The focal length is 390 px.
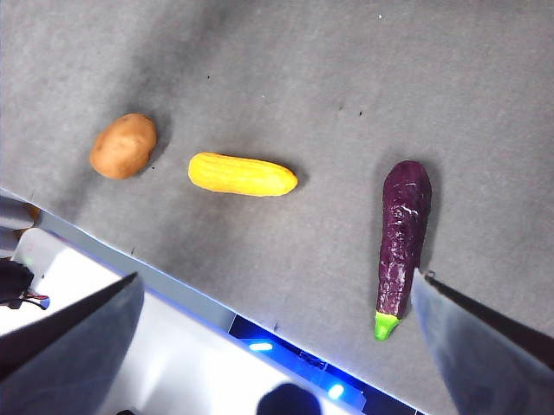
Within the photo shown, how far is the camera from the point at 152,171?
52.4cm

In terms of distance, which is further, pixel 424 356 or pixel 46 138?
pixel 46 138

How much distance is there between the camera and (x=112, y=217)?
0.54 m

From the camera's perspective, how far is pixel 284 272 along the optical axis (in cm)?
42.7

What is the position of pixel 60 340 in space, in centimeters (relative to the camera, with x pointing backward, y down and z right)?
(-7.1, 2.4, -3.9)

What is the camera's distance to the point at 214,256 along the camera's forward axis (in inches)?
18.26

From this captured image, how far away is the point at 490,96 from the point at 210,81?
33.1 cm

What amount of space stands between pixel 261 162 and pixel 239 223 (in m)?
0.08

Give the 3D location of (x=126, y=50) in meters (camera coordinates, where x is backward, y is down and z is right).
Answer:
(-0.588, -0.234, -0.224)

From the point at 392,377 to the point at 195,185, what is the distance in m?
0.46

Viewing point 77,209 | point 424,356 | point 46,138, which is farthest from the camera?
point 46,138

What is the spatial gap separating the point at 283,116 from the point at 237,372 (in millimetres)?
409

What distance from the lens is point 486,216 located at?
1.182 feet

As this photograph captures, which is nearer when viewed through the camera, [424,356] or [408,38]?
[424,356]

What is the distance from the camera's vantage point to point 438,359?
0.10 meters

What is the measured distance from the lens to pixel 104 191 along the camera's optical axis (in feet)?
1.80

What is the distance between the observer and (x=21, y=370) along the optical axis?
6.2 centimetres

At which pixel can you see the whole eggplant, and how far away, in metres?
[402,238], 0.349 metres
